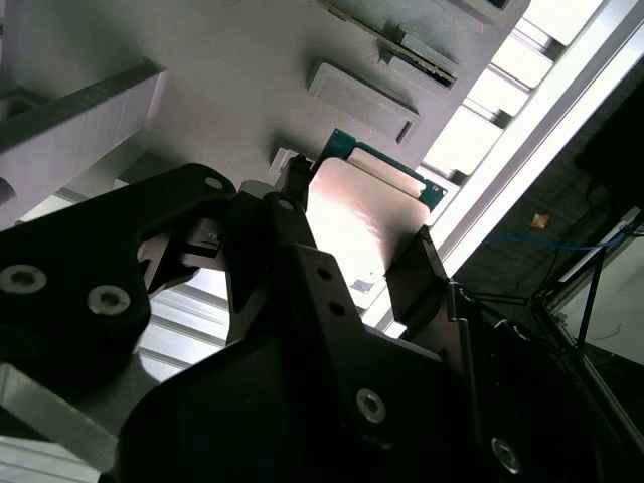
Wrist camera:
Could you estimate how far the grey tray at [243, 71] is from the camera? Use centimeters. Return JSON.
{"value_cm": 20.0}
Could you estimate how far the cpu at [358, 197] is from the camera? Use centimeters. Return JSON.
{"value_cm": 14.1}
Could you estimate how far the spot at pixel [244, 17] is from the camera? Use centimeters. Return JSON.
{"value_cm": 18.7}
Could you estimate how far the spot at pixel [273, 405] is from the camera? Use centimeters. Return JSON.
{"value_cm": 6.4}
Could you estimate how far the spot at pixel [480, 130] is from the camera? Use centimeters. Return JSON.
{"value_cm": 22.1}
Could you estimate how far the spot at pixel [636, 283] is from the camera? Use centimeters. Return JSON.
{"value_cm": 115.7}
